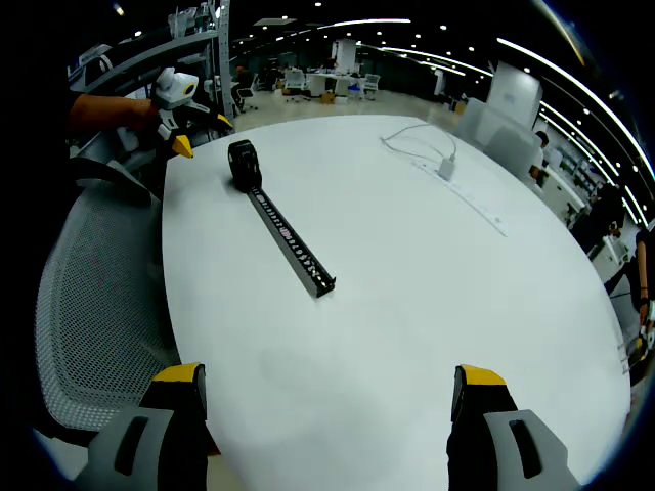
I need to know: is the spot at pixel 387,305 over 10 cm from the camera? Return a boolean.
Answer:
true
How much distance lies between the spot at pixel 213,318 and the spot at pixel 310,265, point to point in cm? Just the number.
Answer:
13.0
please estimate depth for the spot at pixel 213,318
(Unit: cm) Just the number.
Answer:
21.1
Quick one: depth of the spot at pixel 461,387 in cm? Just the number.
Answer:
8.0
